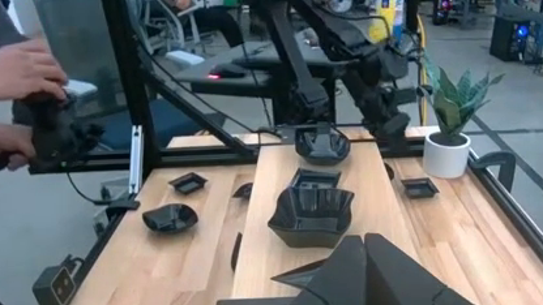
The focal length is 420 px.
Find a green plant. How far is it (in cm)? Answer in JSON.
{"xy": [456, 101], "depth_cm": 82.3}
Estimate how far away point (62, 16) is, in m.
1.842
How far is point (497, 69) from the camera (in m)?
4.674
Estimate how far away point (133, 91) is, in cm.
88.3
